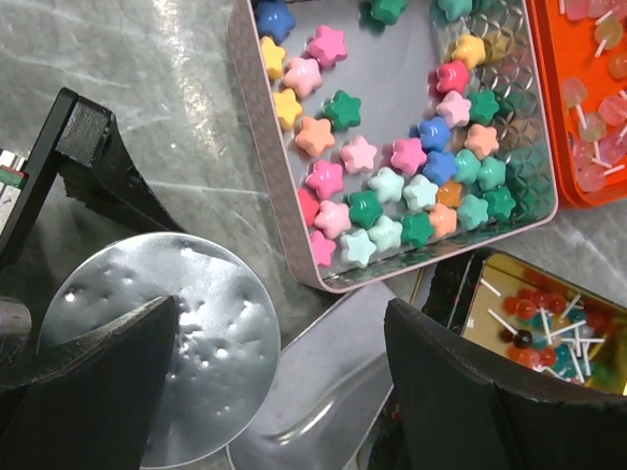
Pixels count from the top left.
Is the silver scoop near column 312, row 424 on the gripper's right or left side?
right
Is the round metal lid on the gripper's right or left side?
left
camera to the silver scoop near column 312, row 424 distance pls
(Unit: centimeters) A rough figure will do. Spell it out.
twenty-eight centimetres
